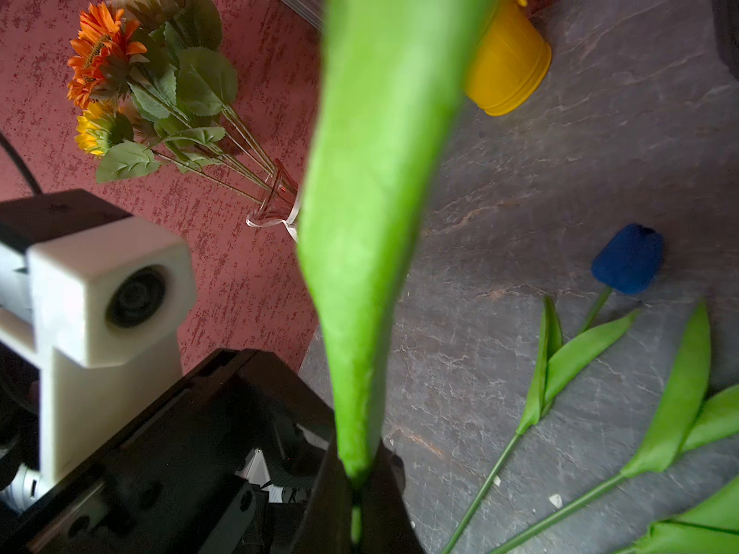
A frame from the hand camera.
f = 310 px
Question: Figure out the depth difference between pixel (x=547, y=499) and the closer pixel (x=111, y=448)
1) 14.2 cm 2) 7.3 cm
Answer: 1)

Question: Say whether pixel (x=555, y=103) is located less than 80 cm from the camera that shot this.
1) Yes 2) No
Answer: 1)

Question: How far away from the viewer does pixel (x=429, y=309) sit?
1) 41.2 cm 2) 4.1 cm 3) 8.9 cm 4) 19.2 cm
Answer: 1)

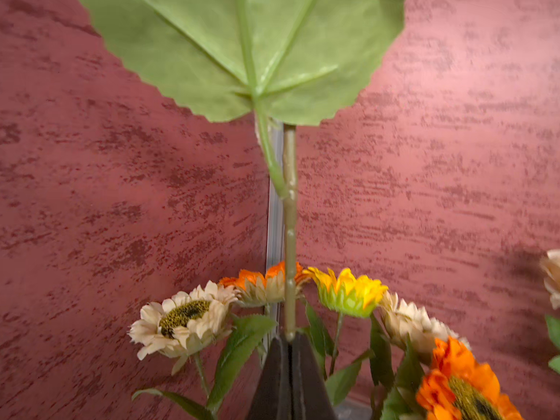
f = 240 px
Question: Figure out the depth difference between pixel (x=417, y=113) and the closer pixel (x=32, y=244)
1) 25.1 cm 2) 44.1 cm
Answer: 1)

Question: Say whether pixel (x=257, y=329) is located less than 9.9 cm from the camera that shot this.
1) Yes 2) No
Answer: 2)

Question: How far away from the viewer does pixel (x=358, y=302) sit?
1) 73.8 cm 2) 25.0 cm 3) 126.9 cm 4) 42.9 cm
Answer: 2)

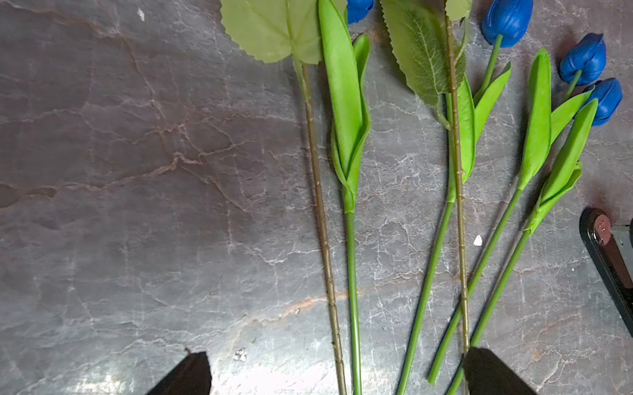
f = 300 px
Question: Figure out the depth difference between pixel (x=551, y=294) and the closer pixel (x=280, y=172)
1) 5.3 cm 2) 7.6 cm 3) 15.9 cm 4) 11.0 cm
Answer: 2)

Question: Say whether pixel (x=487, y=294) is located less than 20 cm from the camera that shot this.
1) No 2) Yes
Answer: 1)

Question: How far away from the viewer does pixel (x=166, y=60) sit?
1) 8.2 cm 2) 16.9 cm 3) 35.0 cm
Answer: 2)

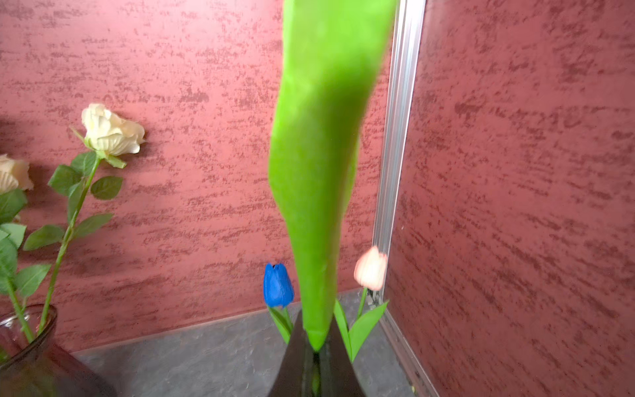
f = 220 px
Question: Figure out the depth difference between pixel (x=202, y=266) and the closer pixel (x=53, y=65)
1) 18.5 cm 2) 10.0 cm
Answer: 1)

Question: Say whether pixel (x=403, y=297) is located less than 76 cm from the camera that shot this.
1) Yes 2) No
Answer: 1)

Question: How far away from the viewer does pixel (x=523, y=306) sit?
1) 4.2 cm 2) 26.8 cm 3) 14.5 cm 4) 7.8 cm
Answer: 2)

